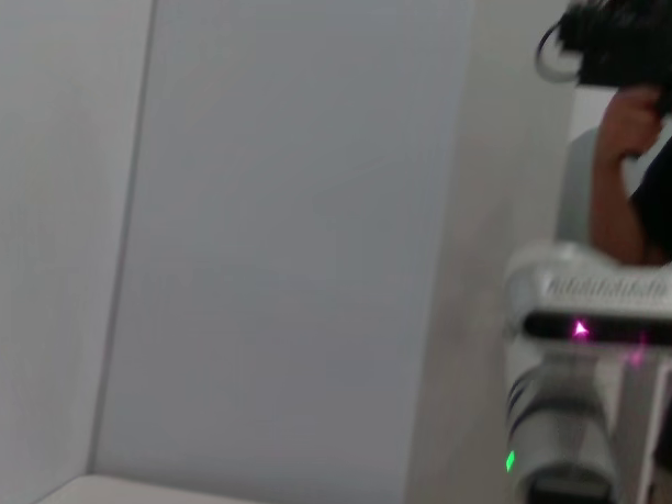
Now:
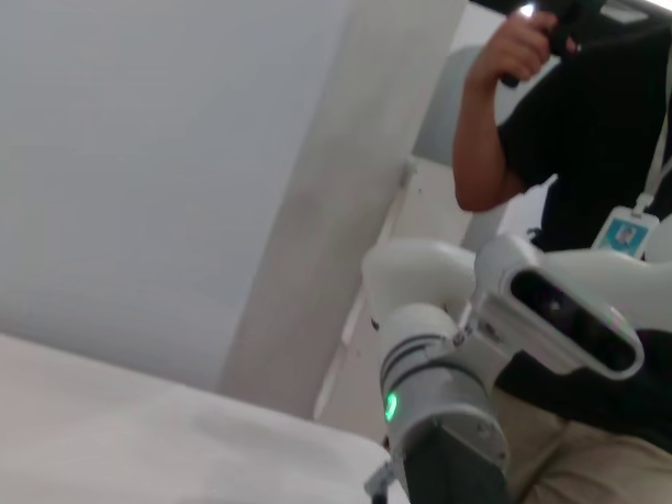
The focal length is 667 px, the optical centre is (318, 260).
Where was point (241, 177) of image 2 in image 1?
[380, 314]
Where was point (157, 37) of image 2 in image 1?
[291, 213]
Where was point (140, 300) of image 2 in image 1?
[311, 441]
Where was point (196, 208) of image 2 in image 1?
[346, 348]
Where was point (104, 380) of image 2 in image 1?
out of view
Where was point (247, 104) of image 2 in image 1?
[375, 250]
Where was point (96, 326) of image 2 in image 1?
[277, 471]
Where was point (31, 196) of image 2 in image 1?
[209, 363]
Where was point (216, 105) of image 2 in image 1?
[349, 257]
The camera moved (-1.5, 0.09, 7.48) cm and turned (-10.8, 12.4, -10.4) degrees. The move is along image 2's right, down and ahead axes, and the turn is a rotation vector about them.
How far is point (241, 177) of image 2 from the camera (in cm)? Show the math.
In image 1: (380, 314)
Lens distortion: small
With the camera's turn undone = (380, 314) rotated by (10.8, -12.4, 10.4) degrees = (236, 185)
Shift in y = 185 - 177 = 8 px, too small to triangulate
Depth ≈ 74.1 cm
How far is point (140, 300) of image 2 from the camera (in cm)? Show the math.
In image 1: (311, 441)
Lens distortion: small
With the camera's turn undone = (311, 441) rotated by (10.8, -12.4, 10.4) degrees = (145, 297)
Shift in x = 145 - 140 = 5 px, too small to triangulate
Depth ≈ 75.0 cm
